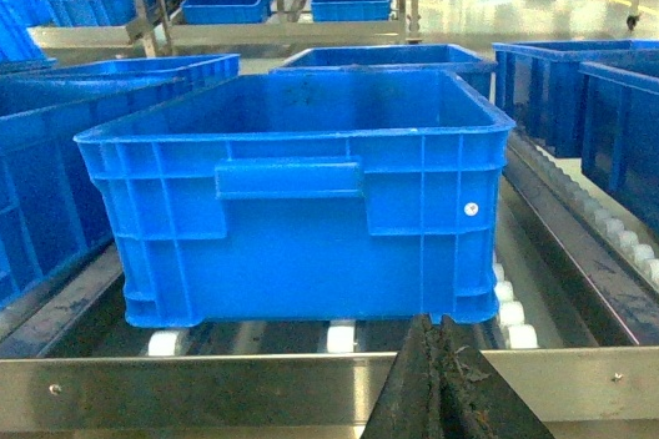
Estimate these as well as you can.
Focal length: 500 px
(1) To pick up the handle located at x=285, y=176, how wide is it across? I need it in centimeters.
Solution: Close to 2.9 cm.
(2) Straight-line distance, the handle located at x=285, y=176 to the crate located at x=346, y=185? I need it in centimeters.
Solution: approx 4.3 cm
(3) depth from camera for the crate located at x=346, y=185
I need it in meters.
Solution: I'd say 0.349 m.
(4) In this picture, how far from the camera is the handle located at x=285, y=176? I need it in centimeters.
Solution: About 34.8 cm from the camera.
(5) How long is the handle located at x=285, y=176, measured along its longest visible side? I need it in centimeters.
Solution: It comes to about 10.2 cm.
